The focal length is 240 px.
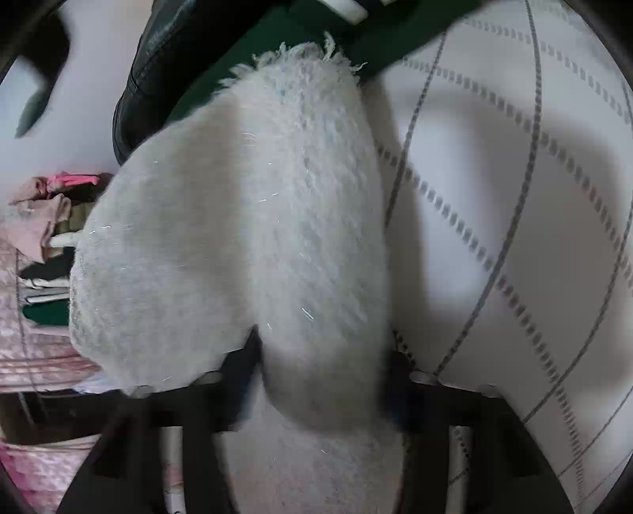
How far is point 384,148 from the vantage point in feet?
0.32

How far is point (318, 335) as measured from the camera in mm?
80

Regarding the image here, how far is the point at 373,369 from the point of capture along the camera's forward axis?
82mm

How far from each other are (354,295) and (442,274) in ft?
0.12

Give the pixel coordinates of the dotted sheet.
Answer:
(514,237)

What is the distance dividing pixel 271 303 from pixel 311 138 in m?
0.06

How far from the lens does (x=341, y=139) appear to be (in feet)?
0.27

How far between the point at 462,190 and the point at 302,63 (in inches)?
3.37

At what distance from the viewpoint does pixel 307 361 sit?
0.265 ft

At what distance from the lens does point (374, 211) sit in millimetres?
86

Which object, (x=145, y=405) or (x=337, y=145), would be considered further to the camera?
(x=337, y=145)

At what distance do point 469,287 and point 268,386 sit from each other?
0.09 meters

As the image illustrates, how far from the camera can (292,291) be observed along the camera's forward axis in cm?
8.3

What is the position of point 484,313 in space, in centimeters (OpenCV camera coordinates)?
(6.1, 1.6, 7.2)

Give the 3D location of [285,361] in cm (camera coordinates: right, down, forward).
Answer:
(-1.0, 3.4, 8.3)

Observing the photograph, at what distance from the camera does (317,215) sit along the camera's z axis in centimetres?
8.3
